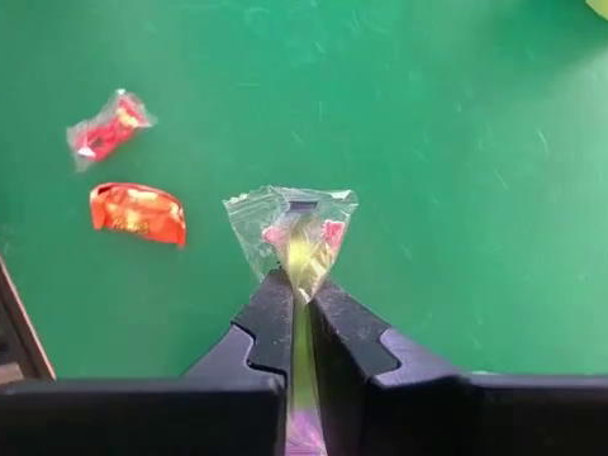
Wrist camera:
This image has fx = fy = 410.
[request] Depth estimate for the orange candy at (138, 212), please.
a: 31.0cm b: 148.3cm c: 67.8cm
[reply] a
[request] What distance is there between the crinkly wrapper at (297, 259) and the orange candy at (138, 212)?
a: 24.2cm b: 13.0cm
[reply] a
[request] In this picture, how far from the camera is the point at (265, 133)?
a: 11.7cm b: 19.8cm c: 33.7cm
[reply] c
[request] Please tell me the depth of the red candy at (112, 127) as seen from the camera.
a: 48.9cm b: 31.0cm
[reply] b
[request] So how far away from us is the crinkly wrapper at (297, 259) in this picture?
a: 10.5cm b: 18.9cm c: 5.8cm d: 3.3cm
[reply] a
[request] How far from the camera would you say the point at (171, 160) is?
a: 32.7cm b: 61.1cm
[reply] a
